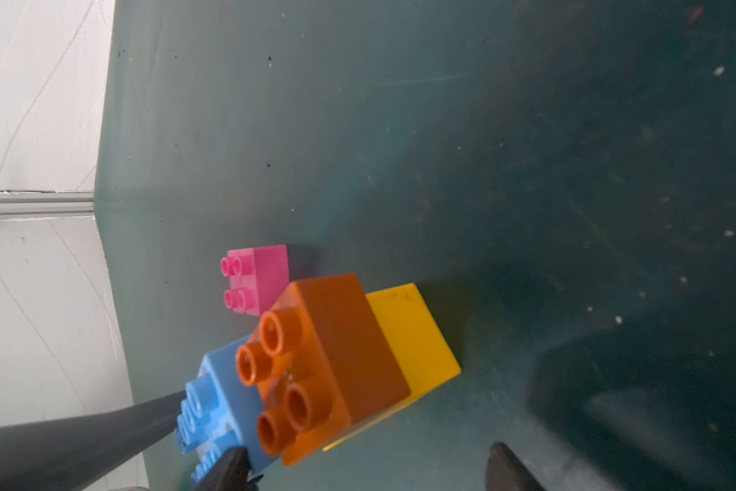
Do the jaws appear to the right of the pink brick at 255,267? Yes or no?

Yes

Is the gripper positioned left of the yellow lego brick at 428,363? Yes or no?

Yes

To reach the orange brick at 315,359, which is stationary, would the pink brick at 255,267 move closer to the camera or farther from the camera?

Closer

Is the yellow lego brick at 428,363 to the right of the orange brick at 315,359 or to the left of it, in the image?

Right

If the yellow lego brick at 428,363 were pushed to the pink brick at 255,267, would it move closer to the viewer or farther from the viewer?

Farther

On screen, must the pink brick at 255,267 move down or up to reach the orange brick at 315,359?

Down

